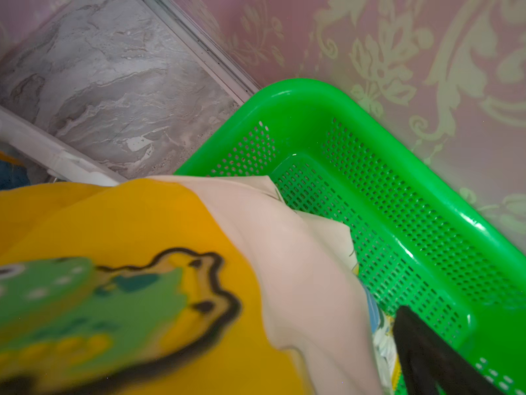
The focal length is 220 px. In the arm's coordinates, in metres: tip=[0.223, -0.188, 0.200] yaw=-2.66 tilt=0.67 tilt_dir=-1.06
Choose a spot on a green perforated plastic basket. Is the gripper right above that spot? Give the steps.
Green perforated plastic basket: pixel (440, 264)
Going straight down, the gripper lands at: (297, 270)
Error right in the picture ≈ 0.164 m
Error up in the picture ≈ 0.010 m
Picture right, in the arm's axes = (cos(yaw), sin(yaw)) = (cos(-2.66), sin(-2.66)) = (-0.886, -0.463)
Picture up, in the arm's axes = (-sin(yaw), cos(yaw)) = (0.463, -0.886)
Move = error right * picture right + error up * picture up = 0.164 * (-0.886, -0.463) + 0.010 * (0.463, -0.886) = (-0.141, -0.085) m
Target = tip + move = (0.223, -0.188) + (-0.141, -0.085) = (0.082, -0.273) m
Length of the move = sqrt((-0.141)^2 + (-0.085)^2) = 0.165 m
Lined up (within 0.02 m)? 0.165 >= 0.02, so no
